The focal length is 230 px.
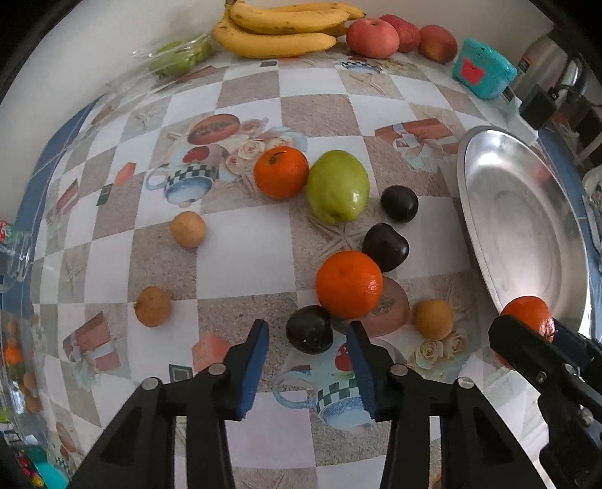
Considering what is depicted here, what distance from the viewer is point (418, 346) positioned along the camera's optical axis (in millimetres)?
131

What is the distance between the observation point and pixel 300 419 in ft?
0.393

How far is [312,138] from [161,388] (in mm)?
192

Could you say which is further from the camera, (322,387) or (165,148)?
(165,148)

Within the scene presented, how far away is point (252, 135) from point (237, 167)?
37 millimetres

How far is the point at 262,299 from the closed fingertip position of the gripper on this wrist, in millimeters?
31

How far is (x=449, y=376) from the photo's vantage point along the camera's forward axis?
0.409ft

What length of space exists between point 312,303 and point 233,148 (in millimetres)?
141

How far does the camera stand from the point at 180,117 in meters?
0.183

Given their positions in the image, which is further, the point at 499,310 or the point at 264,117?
the point at 264,117

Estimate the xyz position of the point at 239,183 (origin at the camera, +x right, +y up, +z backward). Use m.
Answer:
(-0.049, 0.061, -0.161)

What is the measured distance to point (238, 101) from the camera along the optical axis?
18.4 cm

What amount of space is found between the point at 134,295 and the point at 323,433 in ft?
0.547

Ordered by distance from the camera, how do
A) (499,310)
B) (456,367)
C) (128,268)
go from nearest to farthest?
1. (499,310)
2. (456,367)
3. (128,268)

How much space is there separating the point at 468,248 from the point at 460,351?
0.078 meters

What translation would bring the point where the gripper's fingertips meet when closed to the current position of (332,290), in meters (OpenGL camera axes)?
(0.014, 0.022, 0.016)

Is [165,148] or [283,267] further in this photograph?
[165,148]

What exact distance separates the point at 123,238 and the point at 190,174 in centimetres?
8.1

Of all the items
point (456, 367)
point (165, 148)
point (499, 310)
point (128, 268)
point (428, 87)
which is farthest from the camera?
point (428, 87)

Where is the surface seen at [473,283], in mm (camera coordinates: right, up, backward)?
(127, -14, -140)

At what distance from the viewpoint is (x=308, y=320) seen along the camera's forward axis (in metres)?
0.118

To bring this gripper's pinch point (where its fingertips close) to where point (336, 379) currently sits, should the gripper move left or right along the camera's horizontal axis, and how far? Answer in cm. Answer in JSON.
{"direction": "right", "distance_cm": 1.9}

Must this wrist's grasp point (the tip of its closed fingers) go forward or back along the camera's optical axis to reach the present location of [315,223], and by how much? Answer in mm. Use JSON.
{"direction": "forward", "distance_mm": 22}

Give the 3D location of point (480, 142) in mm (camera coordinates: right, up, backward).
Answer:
(162, 112, -145)

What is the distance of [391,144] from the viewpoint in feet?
0.552

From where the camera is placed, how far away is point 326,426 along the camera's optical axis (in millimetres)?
119

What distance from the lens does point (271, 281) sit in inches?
5.63
